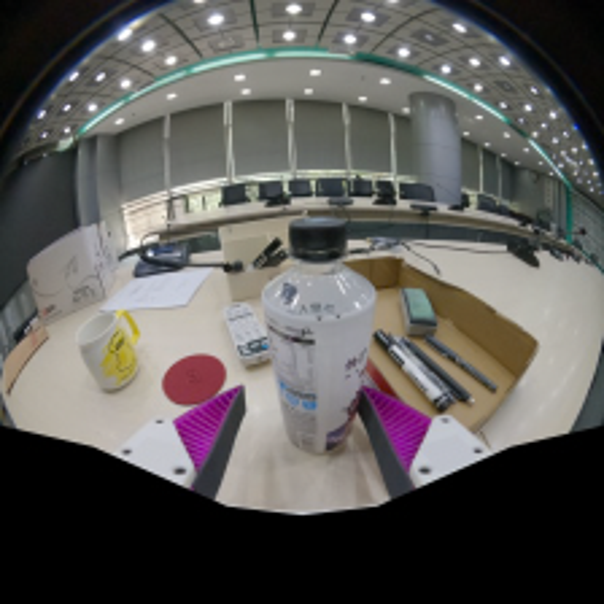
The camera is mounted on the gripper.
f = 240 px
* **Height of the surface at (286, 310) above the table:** 153mm
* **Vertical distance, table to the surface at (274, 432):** 0mm
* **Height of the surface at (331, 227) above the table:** 192mm
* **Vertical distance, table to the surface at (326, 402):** 88mm
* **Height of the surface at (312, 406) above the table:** 83mm
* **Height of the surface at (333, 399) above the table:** 90mm
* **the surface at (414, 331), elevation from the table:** 15mm
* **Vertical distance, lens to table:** 214mm
